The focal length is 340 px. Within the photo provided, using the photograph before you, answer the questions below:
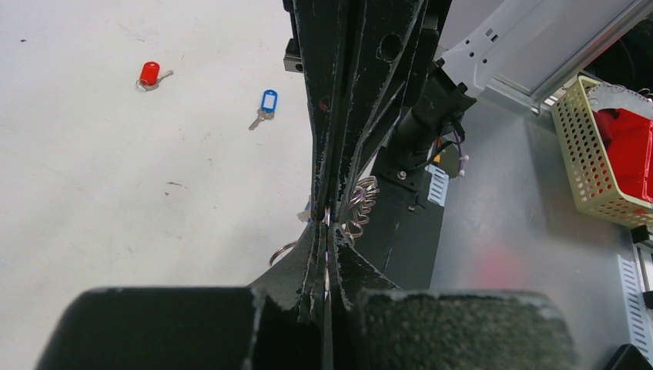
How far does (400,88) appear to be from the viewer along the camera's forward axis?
16.2cm

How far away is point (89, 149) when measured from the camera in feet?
1.343

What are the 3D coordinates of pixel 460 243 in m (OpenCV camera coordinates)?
(0.196, 0.083, 0.500)

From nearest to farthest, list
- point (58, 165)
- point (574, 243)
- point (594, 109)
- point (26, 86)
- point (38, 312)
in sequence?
point (38, 312) < point (58, 165) < point (26, 86) < point (574, 243) < point (594, 109)

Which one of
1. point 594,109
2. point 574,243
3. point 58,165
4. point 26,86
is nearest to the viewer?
point 58,165

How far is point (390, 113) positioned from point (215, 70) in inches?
17.11

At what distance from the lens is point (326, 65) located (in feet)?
0.421

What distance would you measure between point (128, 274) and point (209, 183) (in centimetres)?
13.7

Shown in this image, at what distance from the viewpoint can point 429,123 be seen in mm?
473

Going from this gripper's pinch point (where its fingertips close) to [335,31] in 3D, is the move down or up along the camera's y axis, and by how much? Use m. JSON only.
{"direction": "up", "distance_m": 0.077}

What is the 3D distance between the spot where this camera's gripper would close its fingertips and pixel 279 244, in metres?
0.282

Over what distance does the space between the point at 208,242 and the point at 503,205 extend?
1.540ft

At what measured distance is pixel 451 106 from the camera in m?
0.444

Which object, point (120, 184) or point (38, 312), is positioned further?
point (120, 184)

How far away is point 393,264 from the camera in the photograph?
1.476 feet

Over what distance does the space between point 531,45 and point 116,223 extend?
0.769 m

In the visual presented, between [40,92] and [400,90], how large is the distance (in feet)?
1.610

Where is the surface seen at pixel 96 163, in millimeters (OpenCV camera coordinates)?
(-285, -31, 404)

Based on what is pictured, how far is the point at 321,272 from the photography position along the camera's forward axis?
0.094 metres

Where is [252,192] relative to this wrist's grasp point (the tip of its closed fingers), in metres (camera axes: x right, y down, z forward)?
(-0.101, -0.013, 0.293)

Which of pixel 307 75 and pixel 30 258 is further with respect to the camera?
pixel 30 258

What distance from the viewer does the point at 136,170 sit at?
0.413 metres

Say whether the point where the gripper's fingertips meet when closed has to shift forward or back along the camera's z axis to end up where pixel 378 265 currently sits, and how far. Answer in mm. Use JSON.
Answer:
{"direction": "forward", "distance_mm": 294}

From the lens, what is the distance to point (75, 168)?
394mm

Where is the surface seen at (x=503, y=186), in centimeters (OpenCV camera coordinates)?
(30.4, -0.3, 58.3)

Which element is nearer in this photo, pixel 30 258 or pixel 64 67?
pixel 30 258

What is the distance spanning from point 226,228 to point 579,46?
71.6 centimetres
